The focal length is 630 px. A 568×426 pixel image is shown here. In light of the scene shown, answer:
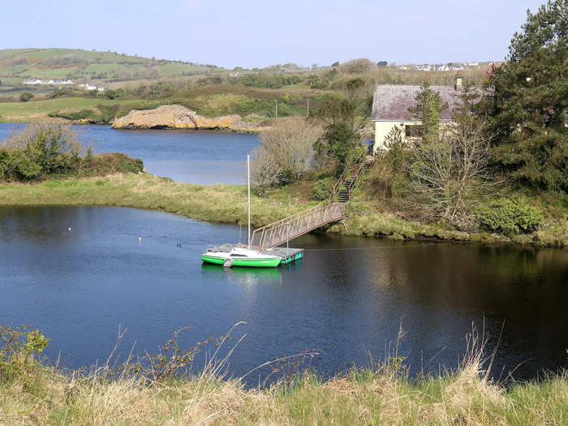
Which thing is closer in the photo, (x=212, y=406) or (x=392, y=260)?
(x=212, y=406)

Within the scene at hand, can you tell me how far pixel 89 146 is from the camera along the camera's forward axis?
180ft

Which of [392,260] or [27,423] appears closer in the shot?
[27,423]

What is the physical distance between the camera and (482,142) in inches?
1499

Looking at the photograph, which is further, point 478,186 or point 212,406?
point 478,186

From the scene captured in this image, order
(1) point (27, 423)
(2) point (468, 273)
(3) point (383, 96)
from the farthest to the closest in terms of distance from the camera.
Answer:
(3) point (383, 96)
(2) point (468, 273)
(1) point (27, 423)

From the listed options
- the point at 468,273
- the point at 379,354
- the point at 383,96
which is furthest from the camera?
the point at 383,96

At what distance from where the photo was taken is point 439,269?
31281 mm

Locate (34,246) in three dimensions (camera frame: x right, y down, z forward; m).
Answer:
(-13.97, 1.86, 35.16)

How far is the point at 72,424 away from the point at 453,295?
69.7 ft

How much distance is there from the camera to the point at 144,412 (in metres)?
9.62

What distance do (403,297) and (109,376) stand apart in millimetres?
15466

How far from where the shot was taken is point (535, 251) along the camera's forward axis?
3447cm

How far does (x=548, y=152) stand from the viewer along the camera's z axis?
120 ft

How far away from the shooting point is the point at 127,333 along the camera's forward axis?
22.6 m

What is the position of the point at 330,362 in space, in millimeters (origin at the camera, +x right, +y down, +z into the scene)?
(1504, 4814, 20250)

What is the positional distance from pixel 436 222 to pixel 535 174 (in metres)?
6.15

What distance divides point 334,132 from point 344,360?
26142 mm

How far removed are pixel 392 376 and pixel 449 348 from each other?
11.2m

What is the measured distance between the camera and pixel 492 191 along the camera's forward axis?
1495 inches

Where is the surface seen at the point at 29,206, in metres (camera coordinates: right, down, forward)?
(-18.82, -0.48, 46.47)

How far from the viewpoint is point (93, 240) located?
36.7 metres

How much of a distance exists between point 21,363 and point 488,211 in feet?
101
